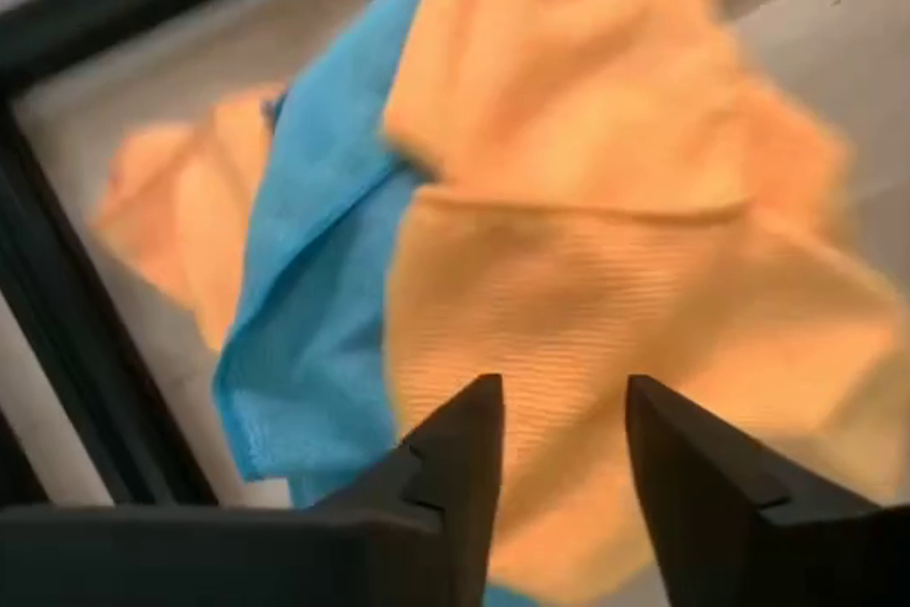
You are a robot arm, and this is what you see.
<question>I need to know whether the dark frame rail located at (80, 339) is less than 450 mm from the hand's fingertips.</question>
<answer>yes</answer>
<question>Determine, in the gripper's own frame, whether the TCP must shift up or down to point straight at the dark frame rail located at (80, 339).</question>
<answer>down</answer>
